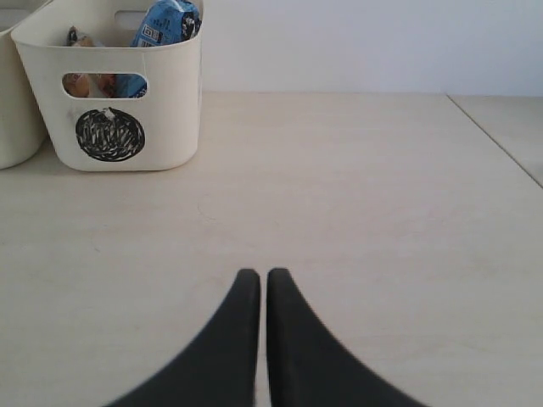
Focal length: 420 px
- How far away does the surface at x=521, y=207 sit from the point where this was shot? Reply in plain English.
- The distance from the camera to the surface at x=521, y=207 is 17.8 in.
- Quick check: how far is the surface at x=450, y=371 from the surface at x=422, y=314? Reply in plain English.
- The distance from the surface at x=450, y=371 to the surface at x=422, y=314 is 1.9 in.
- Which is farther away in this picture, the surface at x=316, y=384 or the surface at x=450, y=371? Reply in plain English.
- Between the surface at x=316, y=384 and the surface at x=450, y=371, the object deeper in the scene is the surface at x=450, y=371.
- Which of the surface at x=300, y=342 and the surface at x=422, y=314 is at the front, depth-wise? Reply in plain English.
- Measured from the camera, the closer of the surface at x=300, y=342 and the surface at x=422, y=314 is the surface at x=300, y=342.
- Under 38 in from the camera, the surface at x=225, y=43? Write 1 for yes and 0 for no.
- 1
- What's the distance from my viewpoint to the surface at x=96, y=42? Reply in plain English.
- Measured from the camera, the surface at x=96, y=42 is 20.6 in away.
